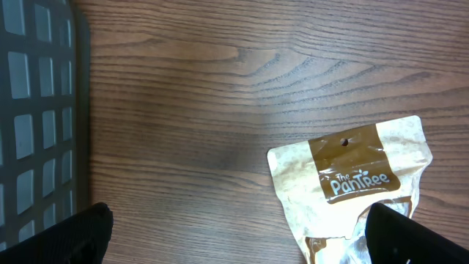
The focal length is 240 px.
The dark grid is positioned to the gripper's left.
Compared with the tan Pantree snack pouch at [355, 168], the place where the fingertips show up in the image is lower.
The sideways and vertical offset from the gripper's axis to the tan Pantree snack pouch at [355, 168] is 12.7 centimeters right and 7.1 centimeters down.
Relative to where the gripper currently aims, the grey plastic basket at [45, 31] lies 12.5 centimeters left and 6.4 centimeters up.
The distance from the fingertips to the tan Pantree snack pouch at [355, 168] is 20.0 centimeters.
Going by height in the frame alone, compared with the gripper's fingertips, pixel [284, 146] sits higher.
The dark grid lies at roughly 13.9 centimeters from the camera.
